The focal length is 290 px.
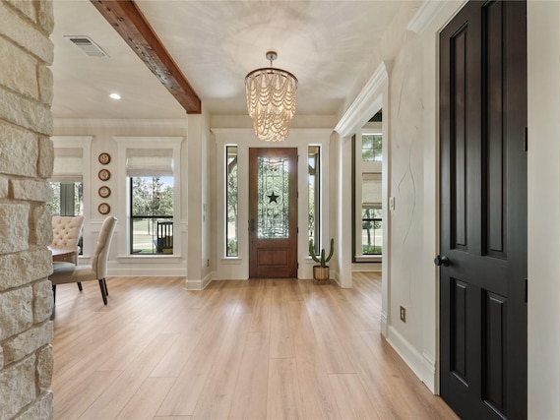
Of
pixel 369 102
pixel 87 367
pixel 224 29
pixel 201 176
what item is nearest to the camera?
pixel 87 367

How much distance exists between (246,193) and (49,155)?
158 inches

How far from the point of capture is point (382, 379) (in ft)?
6.38

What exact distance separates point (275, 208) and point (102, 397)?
138 inches

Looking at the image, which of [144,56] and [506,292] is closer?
[506,292]

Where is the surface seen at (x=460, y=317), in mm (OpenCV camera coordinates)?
(1001, 595, 1606)

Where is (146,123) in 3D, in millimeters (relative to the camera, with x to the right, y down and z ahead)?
(-2406, -1560, 5247)

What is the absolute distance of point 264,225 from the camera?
4.93m

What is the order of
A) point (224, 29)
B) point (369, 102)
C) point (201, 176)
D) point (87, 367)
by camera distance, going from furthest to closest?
point (201, 176), point (369, 102), point (224, 29), point (87, 367)

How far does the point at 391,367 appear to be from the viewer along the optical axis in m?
2.10

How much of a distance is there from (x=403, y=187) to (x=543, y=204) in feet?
4.21

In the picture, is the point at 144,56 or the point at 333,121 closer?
the point at 144,56

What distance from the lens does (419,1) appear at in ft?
6.84

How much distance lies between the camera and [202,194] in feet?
14.4

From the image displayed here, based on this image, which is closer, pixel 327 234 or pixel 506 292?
pixel 506 292

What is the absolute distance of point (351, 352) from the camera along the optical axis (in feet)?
7.62

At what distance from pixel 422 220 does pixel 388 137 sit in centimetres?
90

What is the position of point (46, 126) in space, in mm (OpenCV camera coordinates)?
(-680, -244, 853)

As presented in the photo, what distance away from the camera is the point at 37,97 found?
0.82 meters

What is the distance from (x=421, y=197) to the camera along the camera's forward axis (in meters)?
2.02

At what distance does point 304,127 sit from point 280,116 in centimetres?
213

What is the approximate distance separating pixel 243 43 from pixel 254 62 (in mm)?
368

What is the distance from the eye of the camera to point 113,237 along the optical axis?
16.9 ft
